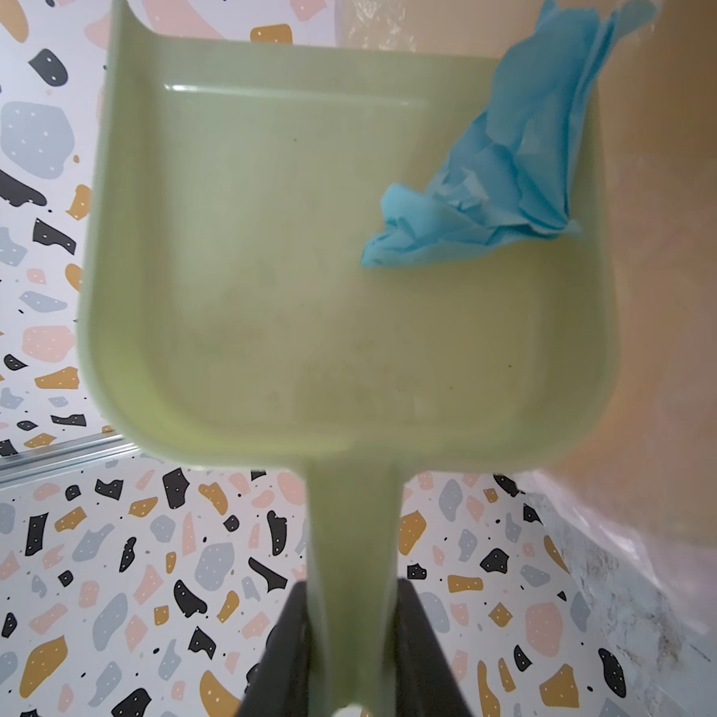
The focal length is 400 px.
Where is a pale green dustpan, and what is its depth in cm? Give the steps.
Position in the image: (214, 307)
Edges: (313, 634), (380, 53)
Span in pixels = √((380 − 313)² + (634 − 53)²) = 585 px
Physical span ≈ 14.1 cm
Depth = focal length × physical span / span in pixels = 400 × 14.1 / 585 = 9.6 cm
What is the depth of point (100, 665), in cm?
51.1
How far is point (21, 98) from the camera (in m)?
0.317
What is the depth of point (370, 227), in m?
0.112
